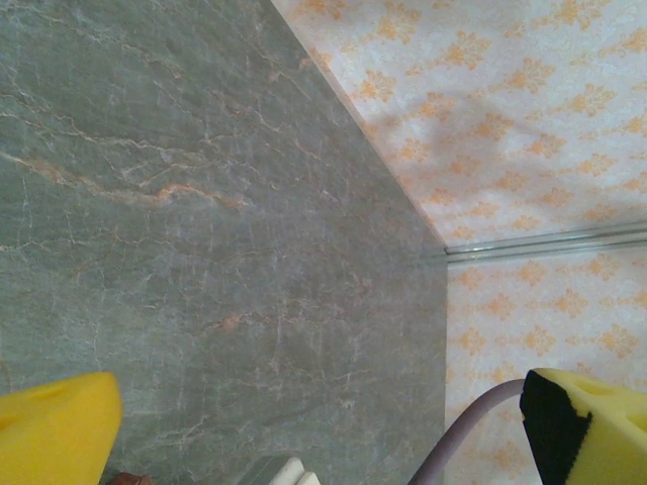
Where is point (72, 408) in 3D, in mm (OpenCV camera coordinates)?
(-46, 31, 74)

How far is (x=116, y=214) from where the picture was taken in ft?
0.832

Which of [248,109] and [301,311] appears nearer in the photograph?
[248,109]

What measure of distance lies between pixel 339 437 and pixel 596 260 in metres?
0.645

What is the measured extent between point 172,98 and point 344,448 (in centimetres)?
38.6

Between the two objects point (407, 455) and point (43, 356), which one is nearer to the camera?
point (43, 356)

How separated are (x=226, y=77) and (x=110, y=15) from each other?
0.351ft

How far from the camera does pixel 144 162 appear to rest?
10.83 inches

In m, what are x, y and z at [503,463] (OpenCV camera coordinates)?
(0.326, 0.387, 0.693)

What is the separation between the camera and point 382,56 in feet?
1.705

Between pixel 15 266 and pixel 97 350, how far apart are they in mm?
64

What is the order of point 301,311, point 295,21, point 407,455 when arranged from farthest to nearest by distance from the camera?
point 407,455
point 295,21
point 301,311

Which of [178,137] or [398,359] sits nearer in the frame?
[178,137]

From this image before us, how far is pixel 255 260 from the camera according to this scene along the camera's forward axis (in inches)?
14.02

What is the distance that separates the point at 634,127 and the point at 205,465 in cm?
68.0

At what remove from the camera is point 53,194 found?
0.734 ft

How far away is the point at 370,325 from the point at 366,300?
0.110 ft

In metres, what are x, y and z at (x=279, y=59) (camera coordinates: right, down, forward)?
(-0.042, -0.201, 0.431)

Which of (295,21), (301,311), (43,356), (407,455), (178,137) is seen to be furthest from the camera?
(407,455)

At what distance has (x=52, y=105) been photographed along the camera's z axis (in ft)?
0.753

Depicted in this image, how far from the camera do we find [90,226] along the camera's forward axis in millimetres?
239

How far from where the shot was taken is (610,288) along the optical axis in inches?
28.85

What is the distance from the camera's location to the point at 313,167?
46.1 cm
